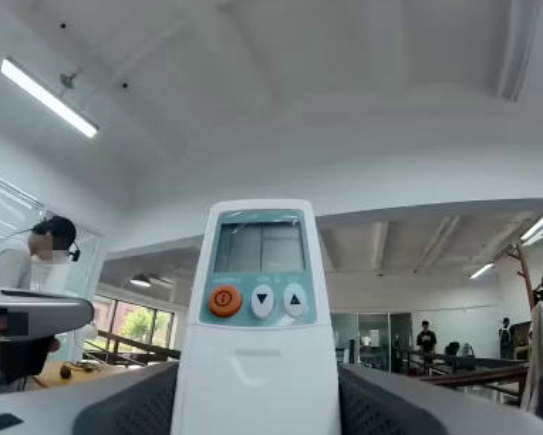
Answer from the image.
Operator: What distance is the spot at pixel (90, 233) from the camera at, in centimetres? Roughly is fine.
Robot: 264 centimetres
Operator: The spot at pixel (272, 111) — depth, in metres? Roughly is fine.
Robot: 2.70 metres
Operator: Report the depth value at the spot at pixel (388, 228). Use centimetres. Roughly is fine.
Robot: 441 centimetres
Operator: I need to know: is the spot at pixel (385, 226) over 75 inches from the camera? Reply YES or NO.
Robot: YES
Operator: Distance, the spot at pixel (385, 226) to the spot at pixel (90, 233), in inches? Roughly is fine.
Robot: 207 inches
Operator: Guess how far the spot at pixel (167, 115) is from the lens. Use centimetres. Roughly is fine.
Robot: 269 centimetres
